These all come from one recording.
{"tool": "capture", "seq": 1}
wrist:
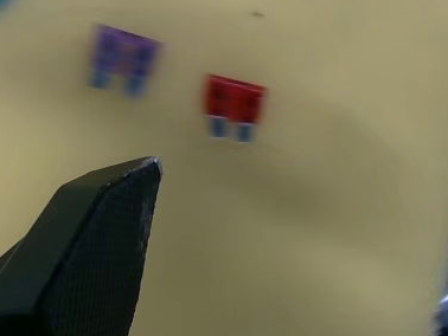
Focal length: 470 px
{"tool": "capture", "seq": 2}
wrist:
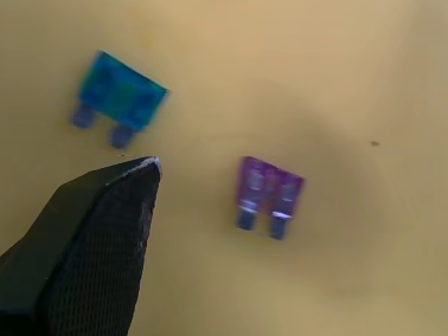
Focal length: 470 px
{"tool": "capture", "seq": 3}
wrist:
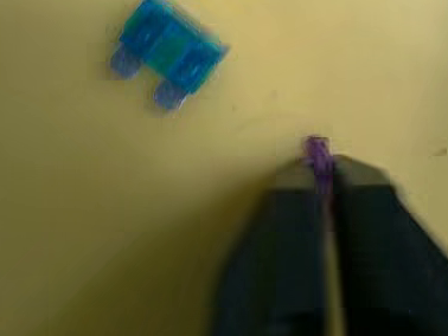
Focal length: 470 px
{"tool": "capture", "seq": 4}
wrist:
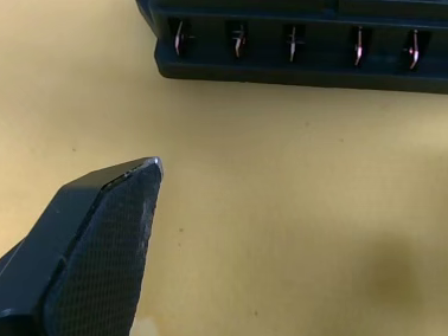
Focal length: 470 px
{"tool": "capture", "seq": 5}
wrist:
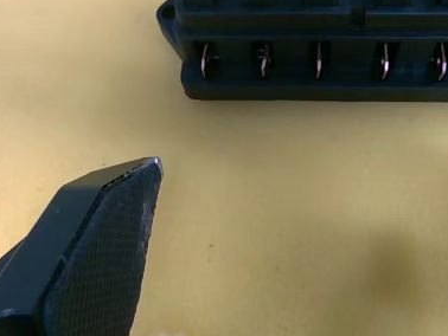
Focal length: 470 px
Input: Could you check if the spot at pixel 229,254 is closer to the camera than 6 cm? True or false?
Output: false
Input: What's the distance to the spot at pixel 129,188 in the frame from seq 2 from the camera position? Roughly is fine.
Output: Depth: 8 cm.
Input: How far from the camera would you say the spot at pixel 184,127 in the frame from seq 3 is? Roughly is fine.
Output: About 9 cm from the camera.
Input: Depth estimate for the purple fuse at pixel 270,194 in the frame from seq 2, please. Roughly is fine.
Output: Somewhere near 12 cm.
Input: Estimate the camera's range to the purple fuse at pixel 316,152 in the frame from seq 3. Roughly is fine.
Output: Maybe 10 cm.
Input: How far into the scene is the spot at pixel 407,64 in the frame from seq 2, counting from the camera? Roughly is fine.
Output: Close to 16 cm.
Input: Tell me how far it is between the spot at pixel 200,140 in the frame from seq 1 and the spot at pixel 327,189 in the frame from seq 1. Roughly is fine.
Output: Roughly 4 cm.
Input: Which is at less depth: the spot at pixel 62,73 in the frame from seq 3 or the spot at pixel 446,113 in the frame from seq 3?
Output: That would be the spot at pixel 62,73 in the frame from seq 3.
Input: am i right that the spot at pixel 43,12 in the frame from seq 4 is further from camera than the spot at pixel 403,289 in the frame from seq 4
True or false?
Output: true
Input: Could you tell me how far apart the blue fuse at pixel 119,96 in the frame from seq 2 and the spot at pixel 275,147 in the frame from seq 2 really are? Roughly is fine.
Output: 5 cm
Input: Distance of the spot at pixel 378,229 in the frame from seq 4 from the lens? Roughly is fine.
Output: Somewhere near 11 cm.
